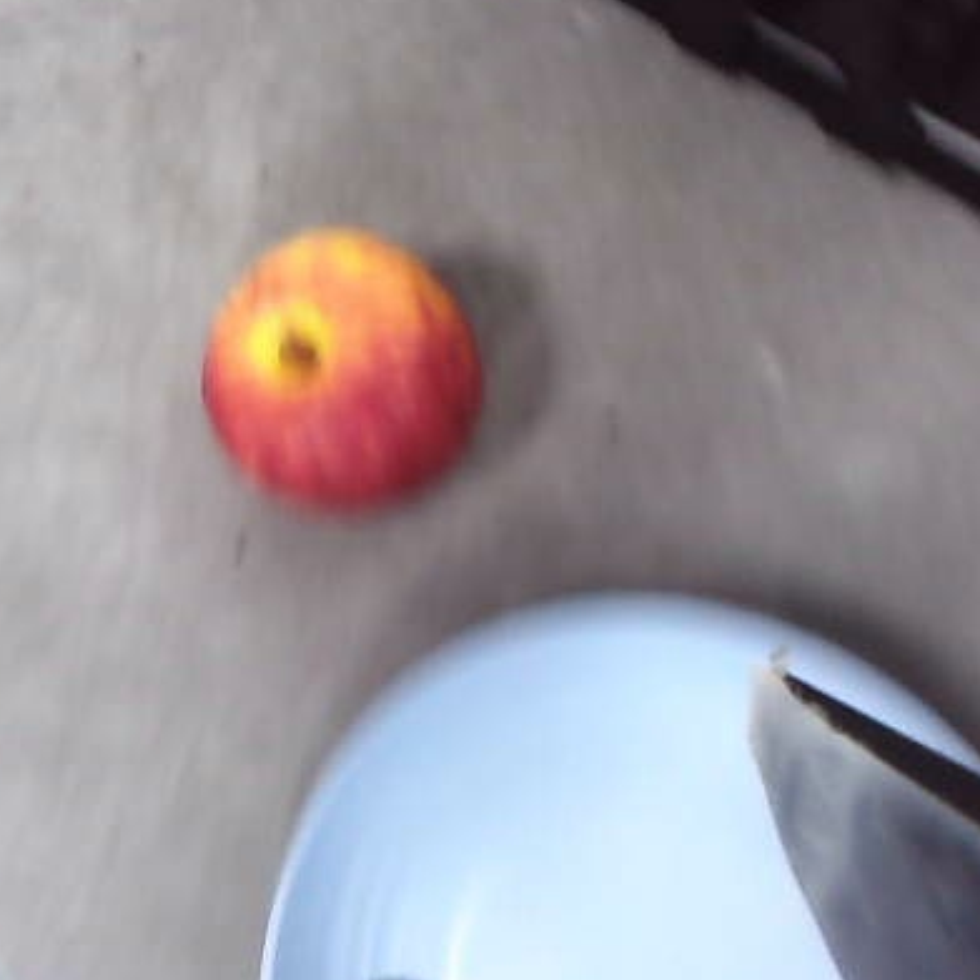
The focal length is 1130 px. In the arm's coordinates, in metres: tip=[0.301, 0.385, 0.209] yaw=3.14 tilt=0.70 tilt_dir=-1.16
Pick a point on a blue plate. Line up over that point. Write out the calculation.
Blue plate: pixel (612, 838)
Going straight down, the gripper lands at: (599, 748)
Error right in the image ≈ 0.002 m
Error up in the image ≈ -0.023 m
Image right, in the arm's axes = (cos(yaw), sin(yaw)) = (cos(3.14), sin(3.14)) = (-1.000, 0.002)
Image up, in the arm's axes = (-sin(yaw), cos(yaw)) = (-0.002, -1.000)
Move = error right * image right + error up * image up = 0.002 * (-1.000, 0.002) + (-0.023) * (-0.002, -1.000) = (-0.002, 0.023) m
Target = tip + move = (0.301, 0.385) + (-0.002, 0.023) = (0.299, 0.408) m
Length of the move = sqrt((-0.002)^2 + 0.023^2) = 0.023 m
Already lined up (within 0.02 m)? 0.023 >= 0.02, so no
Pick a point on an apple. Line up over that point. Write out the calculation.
Apple: pixel (342, 369)
Going straight down, the gripper lands at: (599, 748)
Error right in the image ≈ -0.051 m
Error up in the image ≈ 0.092 m
Image right, in the arm's axes = (cos(yaw), sin(yaw)) = (cos(3.14), sin(3.14)) = (-1.000, 0.002)
Image up, in the arm's axes = (-sin(yaw), cos(yaw)) = (-0.002, -1.000)
Move = error right * image right + error up * image up = -0.051 * (-1.000, 0.002) + 0.092 * (-0.002, -1.000) = (0.051, -0.092) m
Target = tip + move = (0.301, 0.385) + (0.051, -0.092) = (0.352, 0.293) m
Length of the move = sqrt(0.051^2 + (-0.092)^2) = 0.105 m
Already lined up (within 0.02 m)? 0.105 >= 0.02, so no
